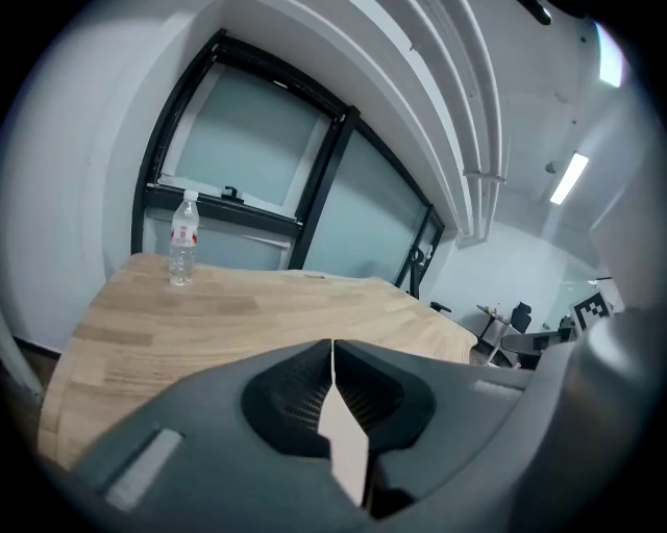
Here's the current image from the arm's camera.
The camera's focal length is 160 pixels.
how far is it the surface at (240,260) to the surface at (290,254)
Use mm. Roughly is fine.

About 327mm apart.

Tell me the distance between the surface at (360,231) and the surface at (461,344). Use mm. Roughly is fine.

Around 1129mm.

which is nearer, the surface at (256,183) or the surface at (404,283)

The nearer one is the surface at (256,183).

